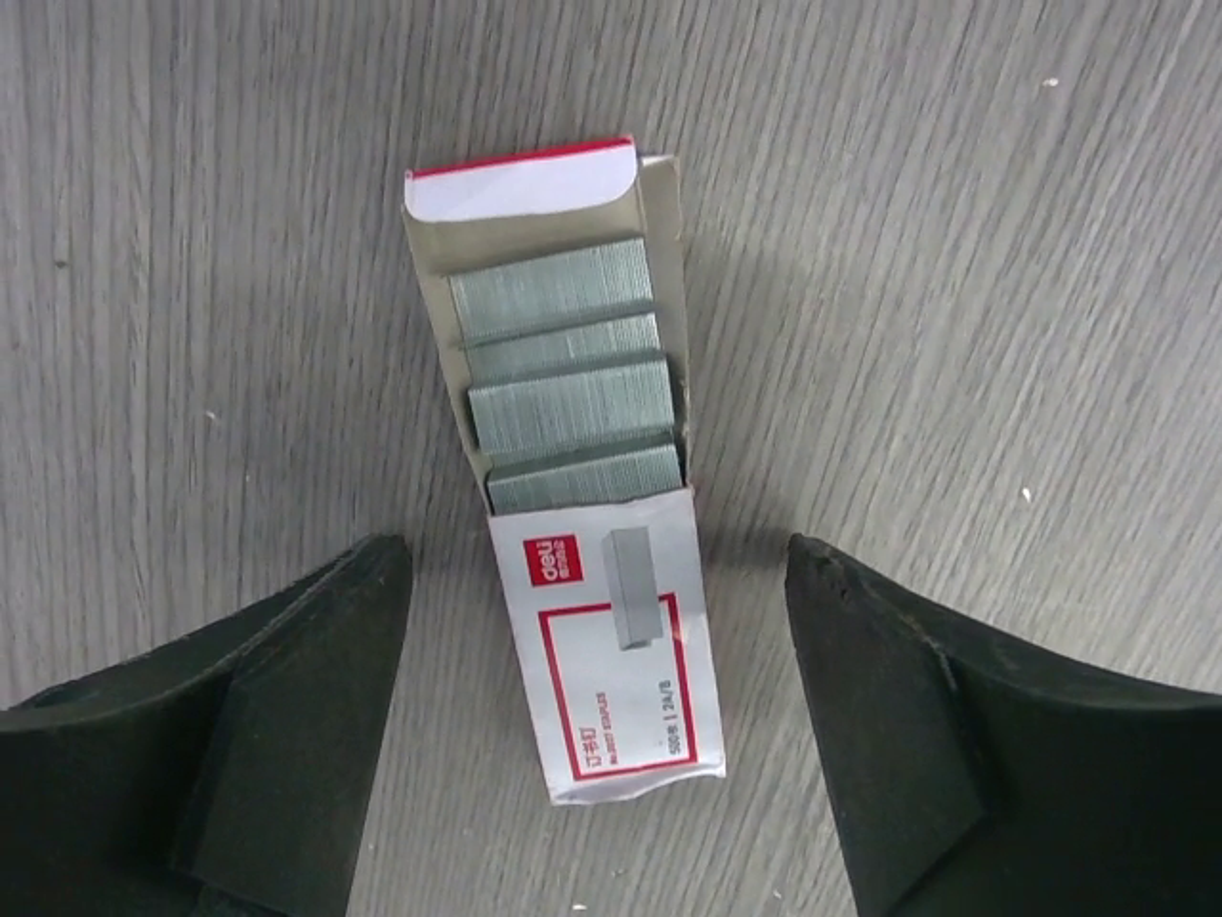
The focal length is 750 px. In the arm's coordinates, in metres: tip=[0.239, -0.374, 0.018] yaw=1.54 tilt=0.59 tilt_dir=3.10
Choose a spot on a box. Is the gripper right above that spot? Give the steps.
Box: at (617, 663)
Spot straight below the gripper: (595, 554)
Error right in the picture ≈ 0.005 m
Error up in the picture ≈ -0.021 m
Picture right, in the arm's axes = (cos(yaw), sin(yaw)) = (cos(1.54), sin(1.54)) = (0.031, 1.000)
Picture up, in the arm's axes = (-sin(yaw), cos(yaw)) = (-1.000, 0.031)
Move = error right × picture right + error up × picture up = 0.005 × (0.031, 1.000) + (-0.021) × (-1.000, 0.031) = (0.021, 0.004) m
Target = tip + move = (0.239, -0.374) + (0.021, 0.004) = (0.260, -0.370) m
Distance to move = √(0.021² + 0.004²) = 0.021 m
Lined up (within 0.02 m)? 0.021 ≥ 0.02, so no
